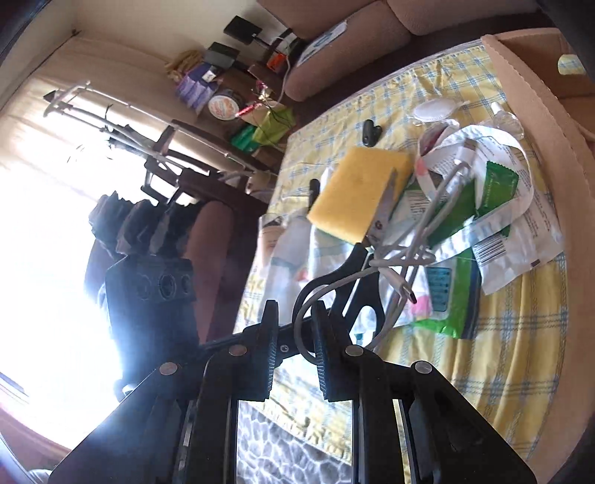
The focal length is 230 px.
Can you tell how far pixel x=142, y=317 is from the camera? 12 centimeters
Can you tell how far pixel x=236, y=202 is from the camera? 89 centimeters
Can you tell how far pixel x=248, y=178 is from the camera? 120 centimeters
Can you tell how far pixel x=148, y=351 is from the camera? 11 centimeters
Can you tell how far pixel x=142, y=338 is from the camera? 11 centimeters
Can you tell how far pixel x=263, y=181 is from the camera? 115 centimeters
